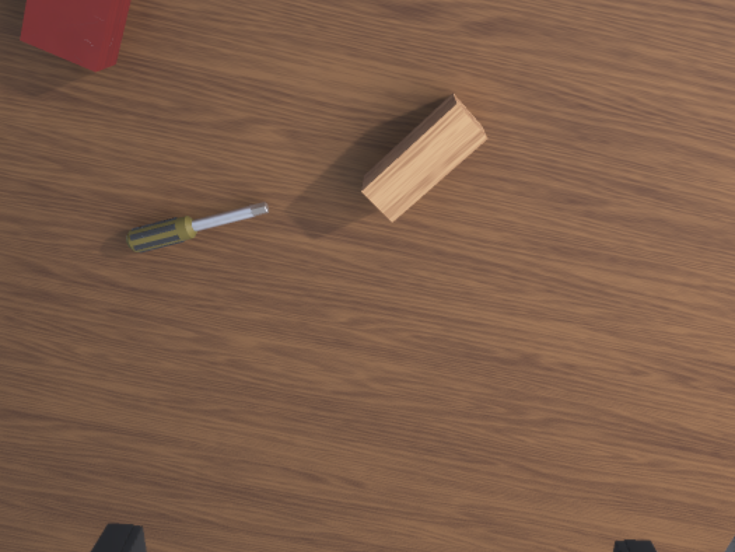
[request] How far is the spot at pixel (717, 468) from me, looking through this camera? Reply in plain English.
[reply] I'd say 21 inches.
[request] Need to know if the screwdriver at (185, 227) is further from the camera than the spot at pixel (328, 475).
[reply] No.
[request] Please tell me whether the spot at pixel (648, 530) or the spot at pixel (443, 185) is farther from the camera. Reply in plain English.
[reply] The spot at pixel (648, 530), by depth.
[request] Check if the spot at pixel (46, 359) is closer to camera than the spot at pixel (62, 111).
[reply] No.
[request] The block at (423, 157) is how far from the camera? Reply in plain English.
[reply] Estimated at 16 inches.
